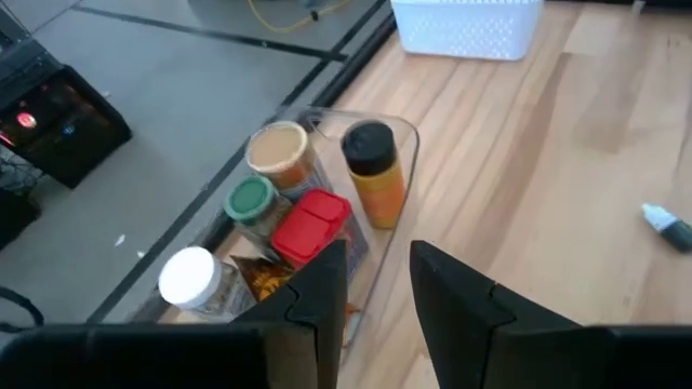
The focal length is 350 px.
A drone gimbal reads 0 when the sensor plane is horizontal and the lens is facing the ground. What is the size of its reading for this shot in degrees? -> About 38 deg.
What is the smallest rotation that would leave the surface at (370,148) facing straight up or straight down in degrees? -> About 5 deg.
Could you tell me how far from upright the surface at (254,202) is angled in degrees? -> About 82 deg.
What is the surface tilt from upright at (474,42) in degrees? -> About 3 deg.
